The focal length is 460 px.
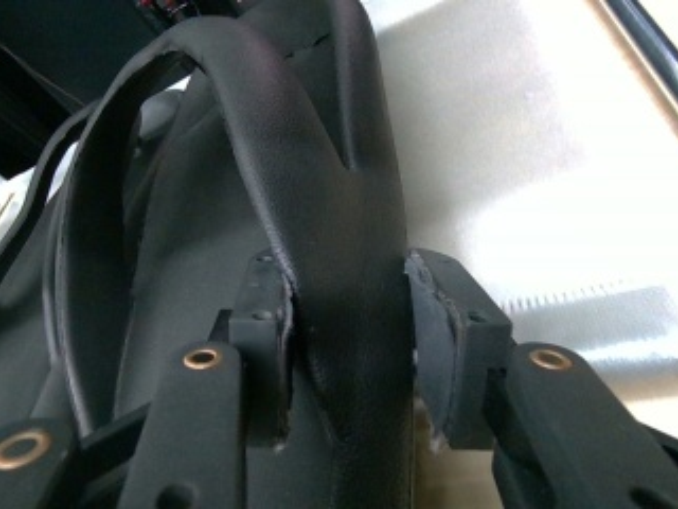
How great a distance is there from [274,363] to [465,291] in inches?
1.41

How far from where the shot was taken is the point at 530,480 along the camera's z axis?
0.216 ft

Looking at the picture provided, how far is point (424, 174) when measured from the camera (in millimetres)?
182

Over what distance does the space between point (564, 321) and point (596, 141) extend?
0.066 metres

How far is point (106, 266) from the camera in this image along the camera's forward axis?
0.184 metres

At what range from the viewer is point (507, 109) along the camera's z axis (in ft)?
0.596

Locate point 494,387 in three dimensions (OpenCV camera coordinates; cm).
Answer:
(2.4, 2.1, 7.3)

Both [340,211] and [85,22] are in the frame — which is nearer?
[340,211]

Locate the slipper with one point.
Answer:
(287, 138)

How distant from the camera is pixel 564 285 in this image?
0.434 ft

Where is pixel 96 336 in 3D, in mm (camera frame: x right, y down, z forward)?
(-94, 32, 172)

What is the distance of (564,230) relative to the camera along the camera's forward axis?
0.142 metres

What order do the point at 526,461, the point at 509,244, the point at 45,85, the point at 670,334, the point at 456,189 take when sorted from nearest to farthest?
the point at 526,461, the point at 670,334, the point at 509,244, the point at 456,189, the point at 45,85

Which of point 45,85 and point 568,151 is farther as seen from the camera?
point 45,85

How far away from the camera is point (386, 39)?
251mm

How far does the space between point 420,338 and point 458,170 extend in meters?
0.099

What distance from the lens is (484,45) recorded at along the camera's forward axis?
210 millimetres
